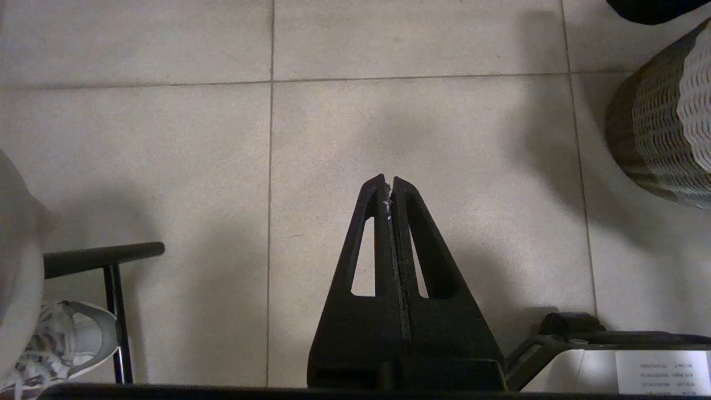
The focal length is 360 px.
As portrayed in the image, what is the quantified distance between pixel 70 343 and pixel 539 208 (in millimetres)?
763

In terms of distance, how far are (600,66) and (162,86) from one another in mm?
854

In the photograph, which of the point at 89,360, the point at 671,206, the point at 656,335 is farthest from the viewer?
the point at 671,206

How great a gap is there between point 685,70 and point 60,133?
1.037 metres

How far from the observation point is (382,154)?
691 mm

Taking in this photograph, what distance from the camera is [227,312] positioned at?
2.167 feet

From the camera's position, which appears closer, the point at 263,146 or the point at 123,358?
the point at 123,358

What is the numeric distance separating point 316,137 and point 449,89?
274 millimetres

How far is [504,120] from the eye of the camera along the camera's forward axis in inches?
27.25

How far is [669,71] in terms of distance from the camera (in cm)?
51.0

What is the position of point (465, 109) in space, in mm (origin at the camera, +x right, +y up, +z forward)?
(210, 179, 697)

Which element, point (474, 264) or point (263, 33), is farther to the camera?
point (263, 33)

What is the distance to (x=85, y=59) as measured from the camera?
28.50 inches

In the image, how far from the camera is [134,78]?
71.7 centimetres

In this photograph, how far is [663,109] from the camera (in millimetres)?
506

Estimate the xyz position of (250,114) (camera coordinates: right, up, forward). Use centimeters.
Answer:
(-20.5, 17.2, 70.5)

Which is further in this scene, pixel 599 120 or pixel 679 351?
pixel 599 120

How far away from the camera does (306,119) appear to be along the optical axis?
70.2 centimetres

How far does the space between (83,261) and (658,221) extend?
95.3cm

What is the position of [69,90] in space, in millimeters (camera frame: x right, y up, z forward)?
(-571, 222, 718)

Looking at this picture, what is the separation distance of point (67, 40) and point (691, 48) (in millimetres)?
1062

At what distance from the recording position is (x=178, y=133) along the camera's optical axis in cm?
70.3

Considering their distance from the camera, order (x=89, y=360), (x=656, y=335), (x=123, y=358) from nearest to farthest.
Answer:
(x=656, y=335) → (x=89, y=360) → (x=123, y=358)
